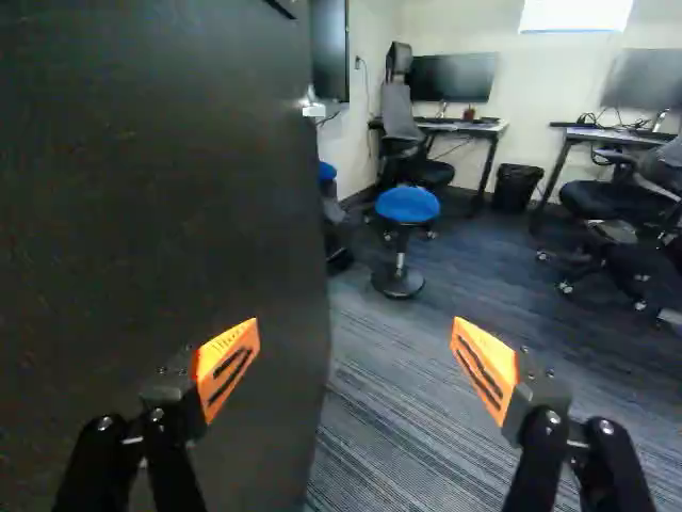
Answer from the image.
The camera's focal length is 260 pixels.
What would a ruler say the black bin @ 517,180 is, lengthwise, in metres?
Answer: 0.44 m
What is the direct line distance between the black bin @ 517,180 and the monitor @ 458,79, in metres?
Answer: 1.06 m
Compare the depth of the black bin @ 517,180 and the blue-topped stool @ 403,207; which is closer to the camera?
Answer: the blue-topped stool
